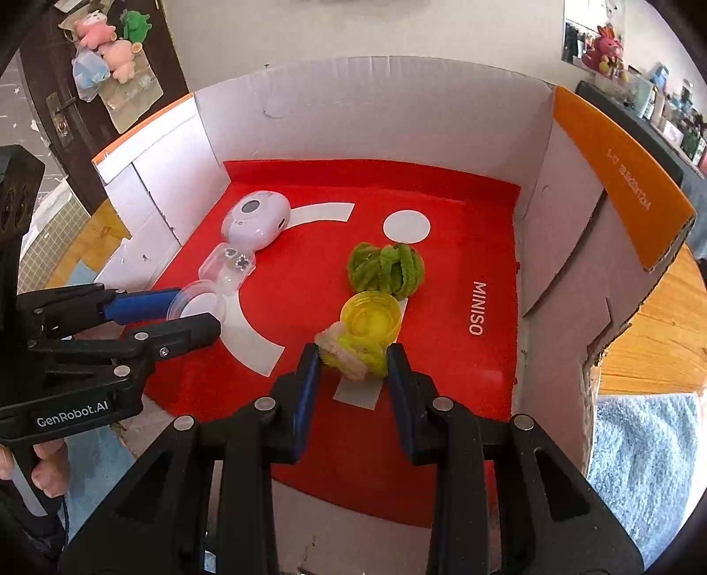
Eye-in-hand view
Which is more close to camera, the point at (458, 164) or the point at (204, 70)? point at (458, 164)
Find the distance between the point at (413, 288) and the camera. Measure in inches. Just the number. 5.3
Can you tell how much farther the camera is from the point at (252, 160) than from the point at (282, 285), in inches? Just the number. 2.0
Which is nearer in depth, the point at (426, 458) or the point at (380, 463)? point at (426, 458)
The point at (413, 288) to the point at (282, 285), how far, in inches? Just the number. 3.1
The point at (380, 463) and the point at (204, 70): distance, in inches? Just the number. 63.5
